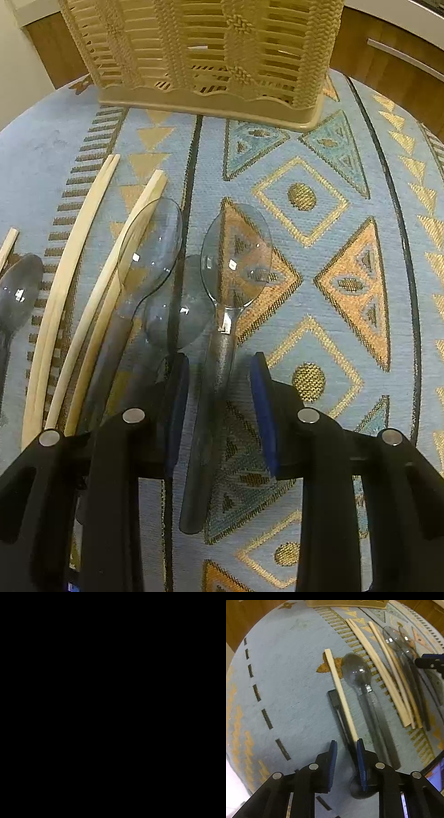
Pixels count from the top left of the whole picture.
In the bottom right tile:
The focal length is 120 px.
As the crow flies, the patterned cloth near 284,693 to the lone chopstick near 340,693 is 0.069 m.
Relative to the camera, the lone chopstick near 340,693 sits at a depth of 0.143 m.
The patterned cloth near 284,693 sits 0.138 m from the camera.
The z-distance from the camera to the spot at pixel 305,716 is 0.135 m.
Along the camera's viewing axis, the spot at pixel 286,716 is 0.133 m out.
The camera is separated from the spot at pixel 369,803 by 0.115 m.
Relative to the camera, the spot at pixel 360,722 sits at a depth of 0.139 m.
Between the spot at pixel 406,629 and the spot at pixel 294,746, the object deeper in the scene is the spot at pixel 406,629.
